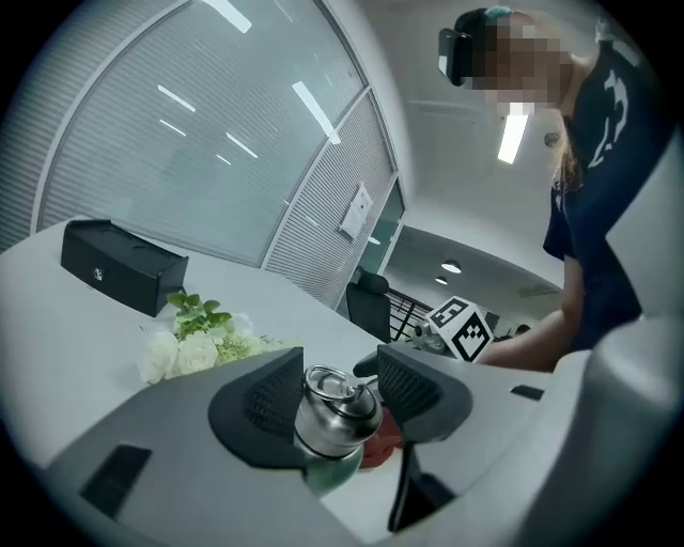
Query: Is the point at (345,178) farther from the camera than the point at (451,258), or is it the other way around? Use a full sentence.
Result: In this photo, of the point at (345,178) and the point at (451,258), the more distant one is the point at (451,258).
Query: What is the distance between the camera and the point at (477,266)? Use a full sentence.
Result: The point at (477,266) has a depth from the camera of 2.73m.
Query: From where the camera sits, does the point at (391,245) lie nearer than the point at (412,244)? Answer yes or no.
Result: Yes.
Query: What's the z-distance of the point at (447,288) from the camera? Use a full sentence.
Result: Along the camera's viewing axis, the point at (447,288) is 2.91m out.
Query: How far does the point at (374,137) lie from the point of view of this shot? Use a full sentence.
Result: Relative to the camera, the point at (374,137) sits at a depth of 1.24m.
Query: Estimate the distance that separates the point at (412,244) and the point at (391,245). Use a full sentence.
Result: A string stretched from the point at (412,244) to the point at (391,245) would measure 0.98m.
